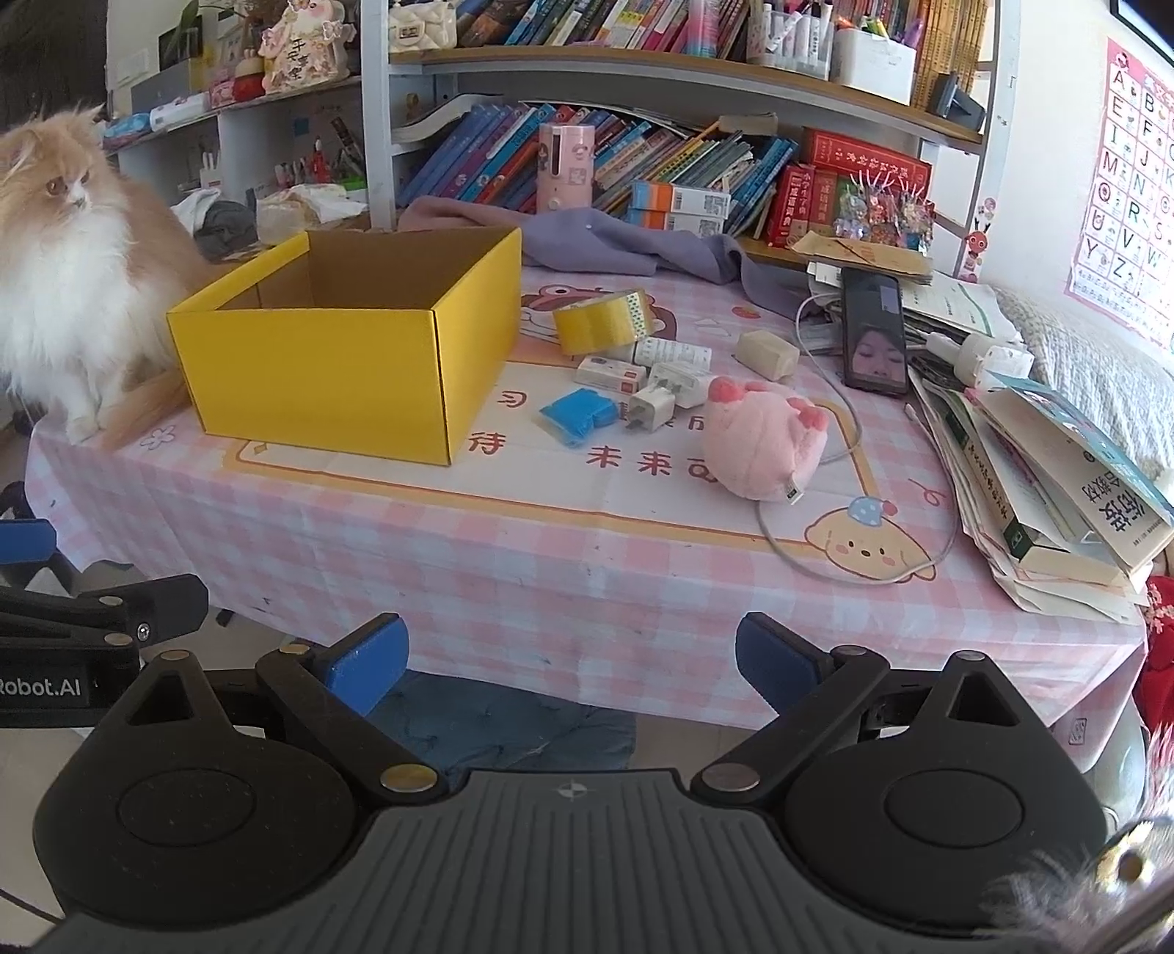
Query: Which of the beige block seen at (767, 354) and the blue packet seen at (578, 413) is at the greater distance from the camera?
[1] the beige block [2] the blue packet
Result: 1
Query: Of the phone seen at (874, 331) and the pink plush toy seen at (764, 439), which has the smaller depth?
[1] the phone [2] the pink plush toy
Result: 2
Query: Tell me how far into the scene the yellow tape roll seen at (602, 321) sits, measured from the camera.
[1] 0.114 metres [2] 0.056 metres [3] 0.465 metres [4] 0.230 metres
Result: 3
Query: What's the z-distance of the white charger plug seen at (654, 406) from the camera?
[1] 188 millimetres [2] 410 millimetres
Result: 2
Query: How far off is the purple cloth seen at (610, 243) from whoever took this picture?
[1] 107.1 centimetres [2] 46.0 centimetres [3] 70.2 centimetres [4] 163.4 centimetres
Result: 3
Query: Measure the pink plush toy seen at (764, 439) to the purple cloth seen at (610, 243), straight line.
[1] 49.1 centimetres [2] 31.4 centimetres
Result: 1
